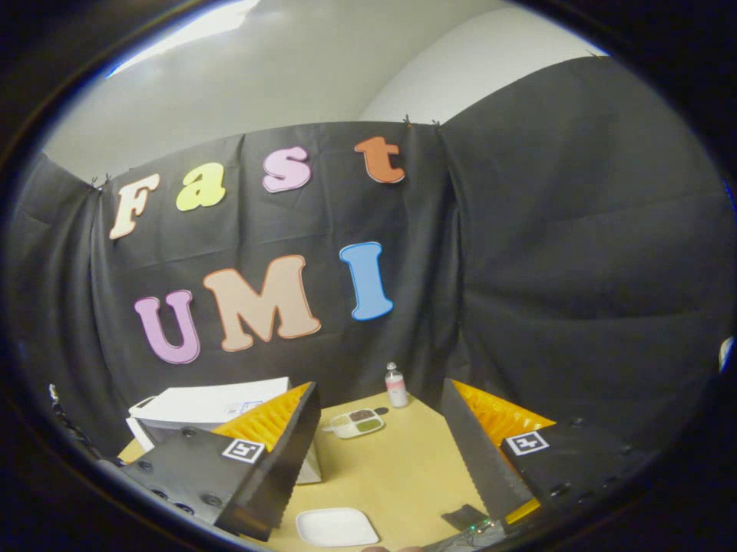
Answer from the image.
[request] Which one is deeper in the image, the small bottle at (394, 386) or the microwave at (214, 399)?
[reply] Looks like the small bottle.
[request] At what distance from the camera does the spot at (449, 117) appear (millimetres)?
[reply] It's roughly 996 millimeters from the lens.
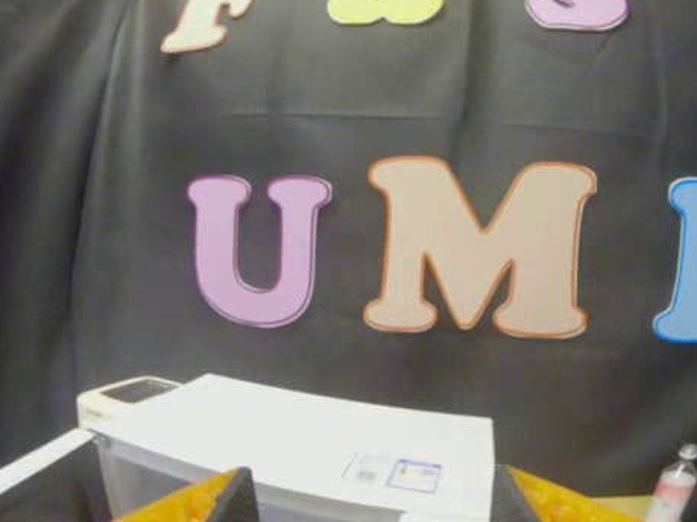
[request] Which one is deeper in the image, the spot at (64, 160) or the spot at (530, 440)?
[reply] Looks like the spot at (64, 160).
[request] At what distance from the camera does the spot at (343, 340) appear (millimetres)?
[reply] It's roughly 824 millimeters from the lens.
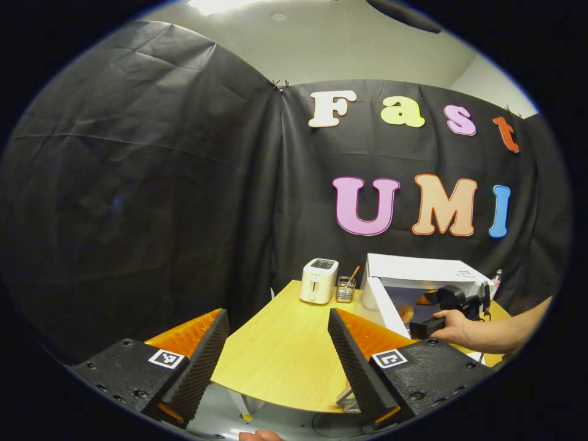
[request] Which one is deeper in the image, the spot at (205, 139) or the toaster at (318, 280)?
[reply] Looks like the toaster at (318, 280).
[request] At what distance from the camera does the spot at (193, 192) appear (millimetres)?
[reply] It's roughly 555 millimeters from the lens.
